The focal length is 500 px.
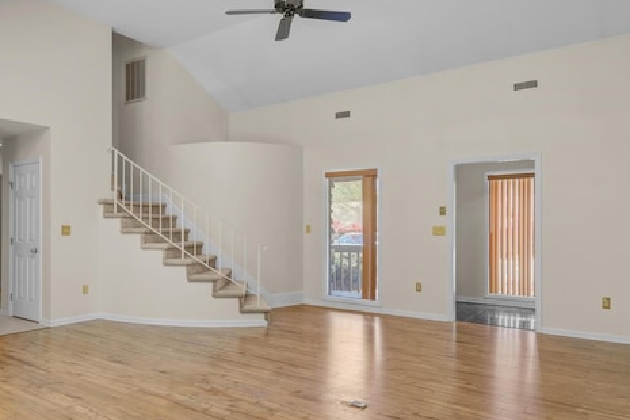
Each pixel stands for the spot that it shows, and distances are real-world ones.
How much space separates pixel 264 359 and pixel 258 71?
460 centimetres

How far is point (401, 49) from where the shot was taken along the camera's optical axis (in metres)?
6.47

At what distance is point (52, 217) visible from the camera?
576 cm

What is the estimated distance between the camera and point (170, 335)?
5.33 metres

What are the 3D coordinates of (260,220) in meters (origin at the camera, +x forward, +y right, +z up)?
(7.36, -0.81, -0.15)

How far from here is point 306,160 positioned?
7.83 metres

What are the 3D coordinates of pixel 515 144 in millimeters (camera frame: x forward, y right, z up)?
(6121, 2312, 759)

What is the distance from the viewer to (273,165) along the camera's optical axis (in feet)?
24.6

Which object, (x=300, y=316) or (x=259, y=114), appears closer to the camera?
(x=300, y=316)

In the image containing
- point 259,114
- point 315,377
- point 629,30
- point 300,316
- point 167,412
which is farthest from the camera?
point 259,114

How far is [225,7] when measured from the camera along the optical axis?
20.2 ft

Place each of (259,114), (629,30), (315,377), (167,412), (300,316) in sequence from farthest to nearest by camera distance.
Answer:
(259,114) → (300,316) → (629,30) → (315,377) → (167,412)

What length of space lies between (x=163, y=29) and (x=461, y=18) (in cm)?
385

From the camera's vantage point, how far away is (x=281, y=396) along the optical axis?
3.53m

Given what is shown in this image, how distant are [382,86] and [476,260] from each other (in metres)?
3.27

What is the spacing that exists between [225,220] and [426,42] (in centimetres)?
353

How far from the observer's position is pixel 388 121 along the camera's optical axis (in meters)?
7.07

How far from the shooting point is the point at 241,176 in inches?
286

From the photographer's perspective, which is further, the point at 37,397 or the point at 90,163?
the point at 90,163

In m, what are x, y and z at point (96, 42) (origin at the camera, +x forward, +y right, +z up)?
(6.35, -2.82, 2.16)

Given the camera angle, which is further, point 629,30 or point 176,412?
point 629,30

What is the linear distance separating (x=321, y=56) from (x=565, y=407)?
16.7 ft

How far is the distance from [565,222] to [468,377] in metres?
2.56
